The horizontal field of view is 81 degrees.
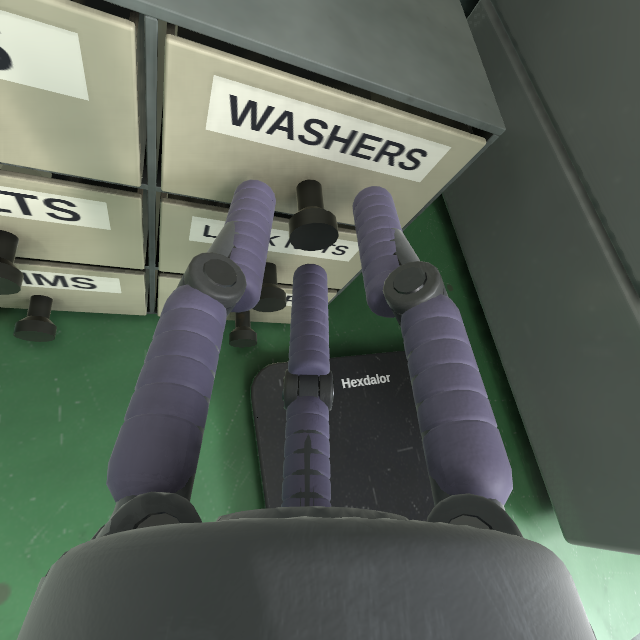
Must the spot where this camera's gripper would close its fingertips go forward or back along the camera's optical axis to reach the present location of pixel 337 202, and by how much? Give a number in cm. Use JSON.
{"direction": "forward", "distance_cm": 2.4}

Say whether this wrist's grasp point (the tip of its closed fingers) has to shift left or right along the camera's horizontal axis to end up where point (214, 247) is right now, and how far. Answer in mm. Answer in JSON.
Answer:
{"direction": "left", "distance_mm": 25}

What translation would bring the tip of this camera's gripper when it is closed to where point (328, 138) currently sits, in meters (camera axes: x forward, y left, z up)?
(-0.007, -0.005, 0.034)

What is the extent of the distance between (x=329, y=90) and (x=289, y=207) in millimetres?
52

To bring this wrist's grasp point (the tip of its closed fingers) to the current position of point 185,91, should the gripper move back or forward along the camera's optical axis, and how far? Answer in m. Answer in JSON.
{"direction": "back", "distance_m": 0.026}

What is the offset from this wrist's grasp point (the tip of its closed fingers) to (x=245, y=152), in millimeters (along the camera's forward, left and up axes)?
(-4, 22, 31)

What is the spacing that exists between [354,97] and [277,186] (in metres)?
0.043

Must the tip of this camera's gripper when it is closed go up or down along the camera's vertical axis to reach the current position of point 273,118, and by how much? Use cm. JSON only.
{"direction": "up", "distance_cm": 3.6}

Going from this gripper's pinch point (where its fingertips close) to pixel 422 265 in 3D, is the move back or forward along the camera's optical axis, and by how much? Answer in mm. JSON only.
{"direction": "back", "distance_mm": 39}

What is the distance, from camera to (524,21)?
0.970ft

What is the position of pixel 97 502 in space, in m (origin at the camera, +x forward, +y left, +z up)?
(0.199, 0.119, -0.098)

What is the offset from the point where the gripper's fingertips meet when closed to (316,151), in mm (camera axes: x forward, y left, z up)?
(-3, -1, 32)

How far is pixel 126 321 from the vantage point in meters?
0.238

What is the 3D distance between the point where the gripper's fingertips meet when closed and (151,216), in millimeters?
74

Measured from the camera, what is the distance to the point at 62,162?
0.120 metres

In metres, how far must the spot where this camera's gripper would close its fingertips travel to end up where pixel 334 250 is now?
0.059

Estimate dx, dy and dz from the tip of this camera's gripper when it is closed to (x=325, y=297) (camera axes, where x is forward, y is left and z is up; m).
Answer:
(0.012, -0.005, -0.016)

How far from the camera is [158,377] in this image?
66 mm

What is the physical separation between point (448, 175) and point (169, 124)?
0.099 metres

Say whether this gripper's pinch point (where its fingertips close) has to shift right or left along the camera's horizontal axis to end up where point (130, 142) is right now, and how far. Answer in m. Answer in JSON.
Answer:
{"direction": "left", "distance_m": 0.056}
